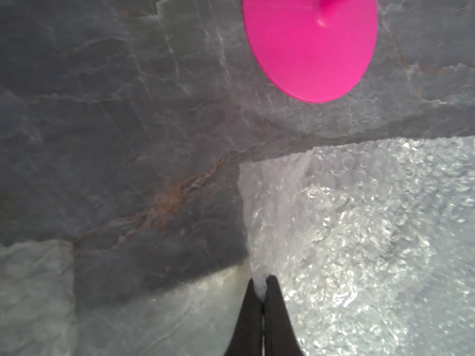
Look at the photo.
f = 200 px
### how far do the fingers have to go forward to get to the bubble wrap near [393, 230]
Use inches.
around 1.5 in

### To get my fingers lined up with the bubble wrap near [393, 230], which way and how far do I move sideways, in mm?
right: 89 mm

